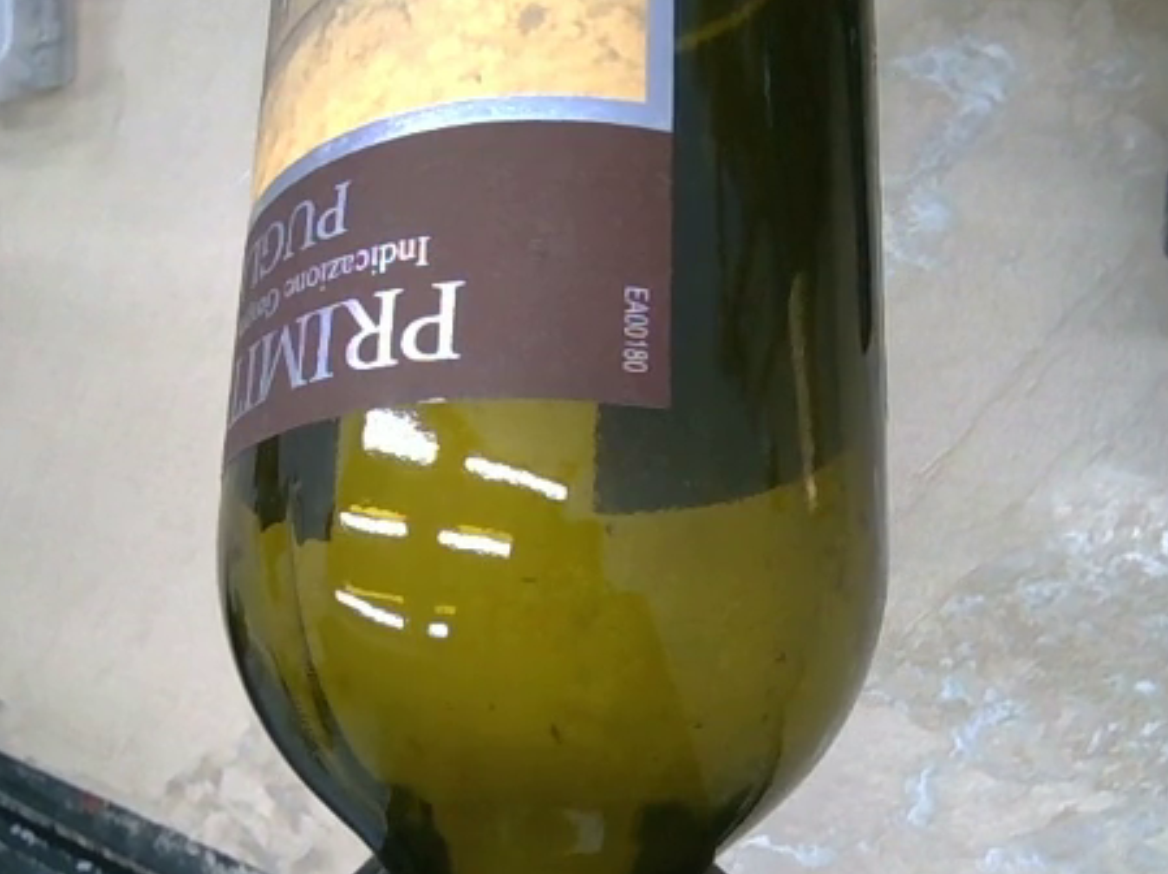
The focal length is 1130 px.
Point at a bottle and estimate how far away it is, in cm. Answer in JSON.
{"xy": [552, 508], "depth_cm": 9.5}
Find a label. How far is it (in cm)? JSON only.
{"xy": [461, 225], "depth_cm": 9.8}
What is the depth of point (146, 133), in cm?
42.3
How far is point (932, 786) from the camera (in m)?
0.298
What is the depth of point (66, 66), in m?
0.438
